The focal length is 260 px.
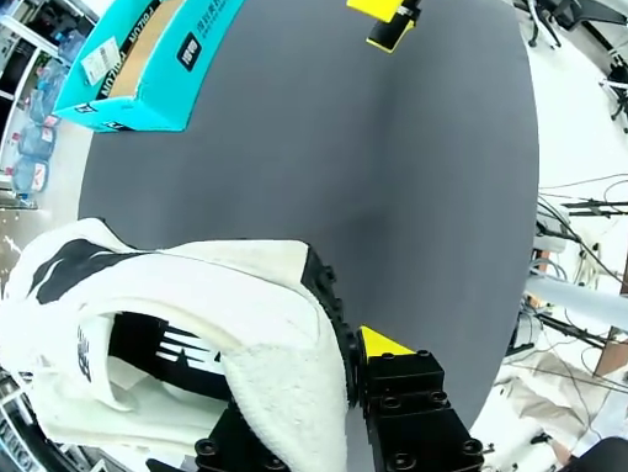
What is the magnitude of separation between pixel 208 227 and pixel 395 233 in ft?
0.99

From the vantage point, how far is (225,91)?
39.5 centimetres

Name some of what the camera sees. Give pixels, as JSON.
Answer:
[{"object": "shoe", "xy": [182, 333]}, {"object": "teal shoebox", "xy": [157, 32]}]

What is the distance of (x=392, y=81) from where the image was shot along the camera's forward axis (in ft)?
1.24

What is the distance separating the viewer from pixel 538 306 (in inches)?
30.34

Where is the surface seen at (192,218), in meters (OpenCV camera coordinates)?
(-0.206, -0.028, 0.406)

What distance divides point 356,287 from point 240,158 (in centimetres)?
27.6

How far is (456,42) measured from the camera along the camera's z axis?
14.35 inches

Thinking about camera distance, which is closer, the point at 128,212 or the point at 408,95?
the point at 408,95

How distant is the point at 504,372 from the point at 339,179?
150.0 cm

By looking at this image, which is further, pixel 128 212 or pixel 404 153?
pixel 128 212

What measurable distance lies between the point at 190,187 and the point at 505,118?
1.968 feet

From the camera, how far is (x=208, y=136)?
39.9cm

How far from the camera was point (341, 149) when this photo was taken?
1.273 ft

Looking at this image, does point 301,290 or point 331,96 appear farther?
point 331,96

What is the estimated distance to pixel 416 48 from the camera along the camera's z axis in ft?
1.22

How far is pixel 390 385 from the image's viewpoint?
72 mm

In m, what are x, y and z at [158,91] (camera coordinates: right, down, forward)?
(-0.238, -0.208, 0.292)
